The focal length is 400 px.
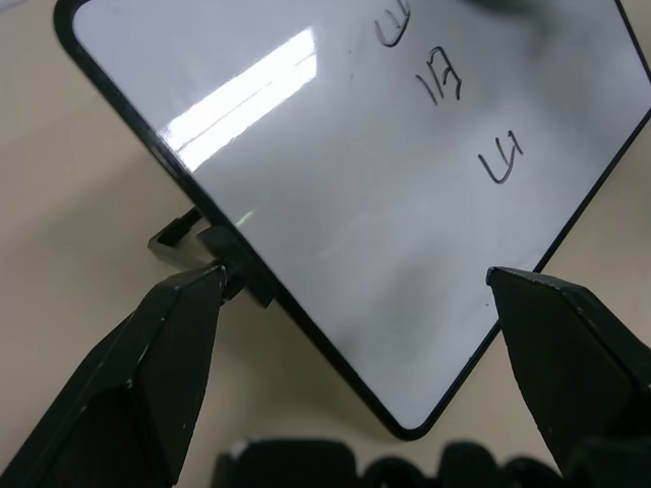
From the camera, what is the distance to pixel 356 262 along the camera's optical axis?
0.459 ft

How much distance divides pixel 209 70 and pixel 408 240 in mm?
89

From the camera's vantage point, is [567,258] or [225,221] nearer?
[225,221]

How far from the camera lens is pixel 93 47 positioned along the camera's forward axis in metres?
0.108

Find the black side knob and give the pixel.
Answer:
[183, 239]

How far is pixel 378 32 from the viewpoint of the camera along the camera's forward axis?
15.1 cm

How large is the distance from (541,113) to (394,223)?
10.9 cm

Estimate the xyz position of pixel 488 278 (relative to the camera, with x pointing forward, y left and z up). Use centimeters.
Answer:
(10.9, -4.5, -0.9)

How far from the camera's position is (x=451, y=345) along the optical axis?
15.6cm

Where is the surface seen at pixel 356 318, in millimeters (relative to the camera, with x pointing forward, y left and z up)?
(138, -11, -25)

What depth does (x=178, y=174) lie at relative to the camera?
0.379 feet

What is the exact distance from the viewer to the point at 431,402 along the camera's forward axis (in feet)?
0.490

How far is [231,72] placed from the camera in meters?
0.124

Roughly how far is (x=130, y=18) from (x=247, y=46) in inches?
1.34

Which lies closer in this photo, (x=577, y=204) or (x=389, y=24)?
(x=389, y=24)

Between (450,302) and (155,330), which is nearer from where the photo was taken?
(155,330)

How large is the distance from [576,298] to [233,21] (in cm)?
12.3

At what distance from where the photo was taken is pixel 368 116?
14.8 cm
